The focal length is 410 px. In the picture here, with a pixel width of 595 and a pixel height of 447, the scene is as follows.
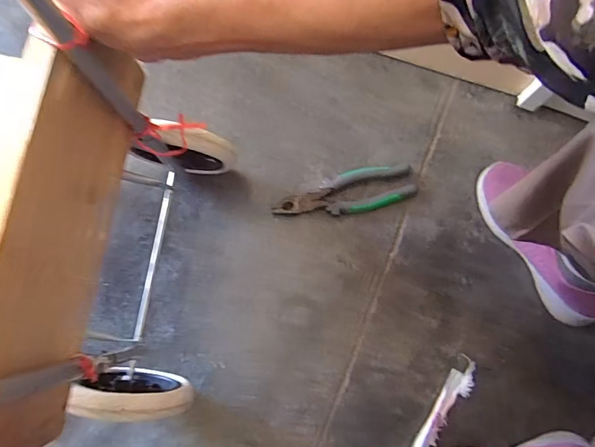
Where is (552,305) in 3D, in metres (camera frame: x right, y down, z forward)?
(0.344, 0.110, 0.546)

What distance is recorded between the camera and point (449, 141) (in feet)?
2.007

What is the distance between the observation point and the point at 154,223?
1.953 feet

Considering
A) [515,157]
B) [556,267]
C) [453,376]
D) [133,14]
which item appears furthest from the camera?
[515,157]

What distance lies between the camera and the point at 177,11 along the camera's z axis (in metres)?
0.269

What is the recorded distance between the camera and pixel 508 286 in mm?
568

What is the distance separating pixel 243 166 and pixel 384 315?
0.978 ft

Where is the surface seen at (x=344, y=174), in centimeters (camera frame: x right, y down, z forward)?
(6.8, -7.1, 58.8)

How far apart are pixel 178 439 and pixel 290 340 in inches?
7.76

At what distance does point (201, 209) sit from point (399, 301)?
31.5 centimetres

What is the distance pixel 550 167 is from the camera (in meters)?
0.322

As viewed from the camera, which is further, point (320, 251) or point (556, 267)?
point (320, 251)

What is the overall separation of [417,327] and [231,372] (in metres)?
0.262

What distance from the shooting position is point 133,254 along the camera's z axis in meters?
0.588

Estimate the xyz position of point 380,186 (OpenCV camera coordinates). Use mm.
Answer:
(124, -54, 600)

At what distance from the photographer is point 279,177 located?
1.992 feet

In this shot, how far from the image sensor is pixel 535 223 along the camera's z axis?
0.412 metres

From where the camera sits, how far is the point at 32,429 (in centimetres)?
32.8

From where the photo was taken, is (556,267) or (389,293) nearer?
(556,267)

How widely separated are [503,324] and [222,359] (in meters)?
0.391

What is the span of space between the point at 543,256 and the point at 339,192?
0.905 ft

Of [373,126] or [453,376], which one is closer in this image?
[453,376]

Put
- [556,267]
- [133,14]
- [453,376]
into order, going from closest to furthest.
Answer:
[133,14] < [556,267] < [453,376]
